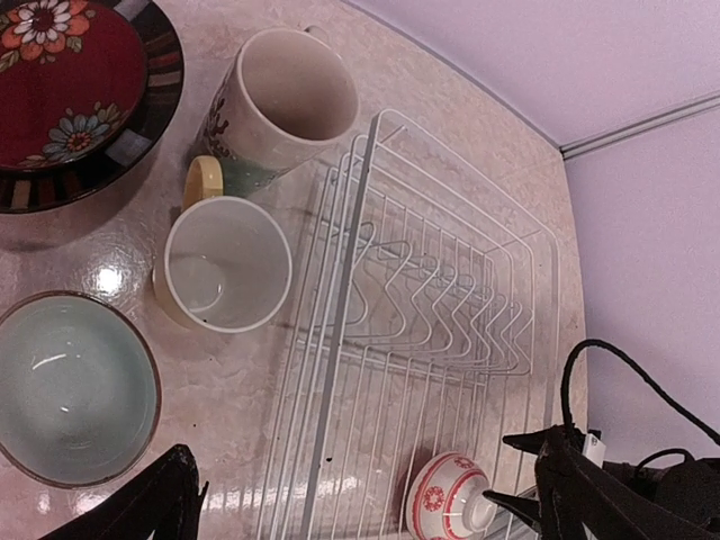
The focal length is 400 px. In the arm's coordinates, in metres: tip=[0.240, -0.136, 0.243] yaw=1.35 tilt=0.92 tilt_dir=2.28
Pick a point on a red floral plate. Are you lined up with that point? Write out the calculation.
Red floral plate: at (68, 90)
Where the gripper would land if lowered vertically: (175, 397)
Gap right in the image: about -0.120 m
Gap up in the image: about 0.207 m
Image right, in the arm's axes = (cos(yaw), sin(yaw)) = (cos(1.35), sin(1.35)) = (0.219, 0.976)
Image up, in the arm's axes = (-sin(yaw), cos(yaw)) = (-0.976, 0.219)
Move = gap right * image right + gap up * image up = -0.120 * (0.219, 0.976) + 0.207 * (-0.976, 0.219) = (-0.228, -0.072) m
New position = tip + move = (0.240, -0.136) + (-0.228, -0.072) = (0.012, -0.208) m
Length of the move = sqrt((-0.228)^2 + (-0.072)^2) = 0.239 m
Lined up (within 0.02 m)? 0.239 >= 0.02, so no
